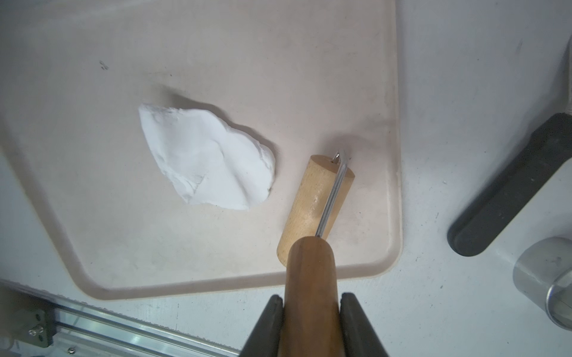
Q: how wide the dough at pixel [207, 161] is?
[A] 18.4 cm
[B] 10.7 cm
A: B
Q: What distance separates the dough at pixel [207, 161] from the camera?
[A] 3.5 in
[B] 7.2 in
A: B
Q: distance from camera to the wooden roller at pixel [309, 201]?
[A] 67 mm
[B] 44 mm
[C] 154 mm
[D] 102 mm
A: C
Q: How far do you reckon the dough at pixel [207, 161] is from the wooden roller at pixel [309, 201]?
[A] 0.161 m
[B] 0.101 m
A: B
